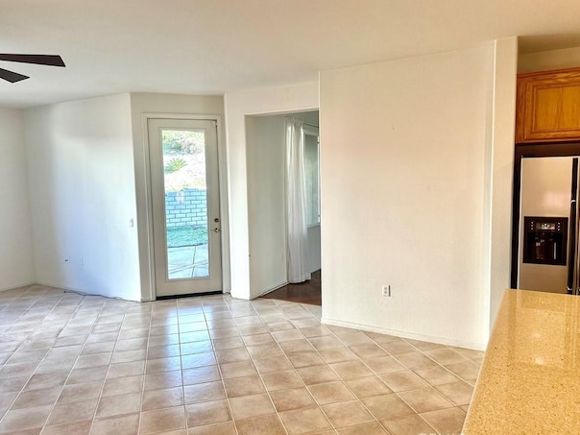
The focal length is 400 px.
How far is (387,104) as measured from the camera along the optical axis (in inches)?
144

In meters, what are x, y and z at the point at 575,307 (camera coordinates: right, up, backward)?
(1.33, -0.42, -1.85)

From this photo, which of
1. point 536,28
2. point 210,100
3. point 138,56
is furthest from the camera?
point 210,100

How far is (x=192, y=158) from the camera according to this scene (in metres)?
5.16

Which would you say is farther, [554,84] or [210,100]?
[210,100]

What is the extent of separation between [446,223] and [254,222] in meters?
2.42

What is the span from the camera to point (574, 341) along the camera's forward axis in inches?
58.7

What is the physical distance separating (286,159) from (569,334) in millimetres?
4408

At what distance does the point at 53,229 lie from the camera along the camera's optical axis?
5.84m

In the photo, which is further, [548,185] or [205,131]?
[205,131]

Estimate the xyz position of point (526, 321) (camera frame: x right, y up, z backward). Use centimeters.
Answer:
(100, -44, -168)

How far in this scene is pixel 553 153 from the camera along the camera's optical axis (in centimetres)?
327

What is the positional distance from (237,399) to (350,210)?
2.01 meters

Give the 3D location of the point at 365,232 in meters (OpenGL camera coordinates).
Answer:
(0.73, -0.15, -3.88)

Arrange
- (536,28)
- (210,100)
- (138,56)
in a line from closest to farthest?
(536,28), (138,56), (210,100)

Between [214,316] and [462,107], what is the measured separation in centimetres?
328

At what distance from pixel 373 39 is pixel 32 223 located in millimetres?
5633

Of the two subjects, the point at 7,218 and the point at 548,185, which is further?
the point at 7,218

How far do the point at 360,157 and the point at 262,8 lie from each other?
1768 mm

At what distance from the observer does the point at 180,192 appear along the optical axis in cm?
514

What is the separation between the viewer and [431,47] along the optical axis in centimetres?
325

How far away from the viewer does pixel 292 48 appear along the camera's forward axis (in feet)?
10.6

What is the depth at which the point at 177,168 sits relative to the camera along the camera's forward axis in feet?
16.8
